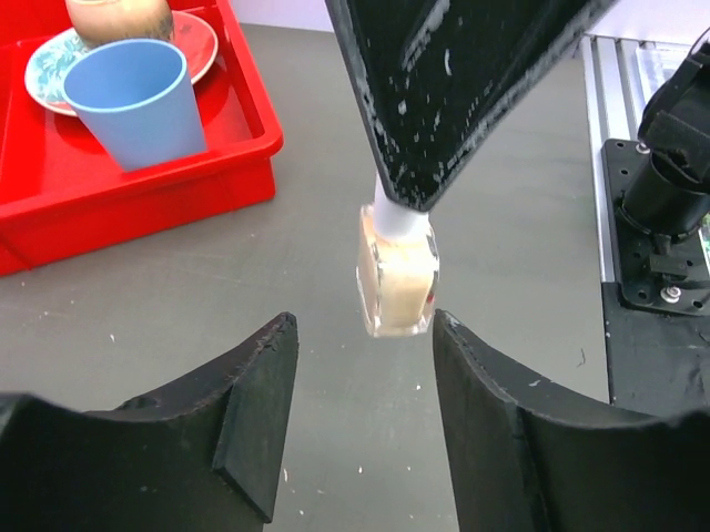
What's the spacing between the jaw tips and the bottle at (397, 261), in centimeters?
Approximately 3.5 cm.
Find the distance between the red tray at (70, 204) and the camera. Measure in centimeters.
Approximately 31.8 cm.
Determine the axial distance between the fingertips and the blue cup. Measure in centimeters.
Approximately 25.1 cm.
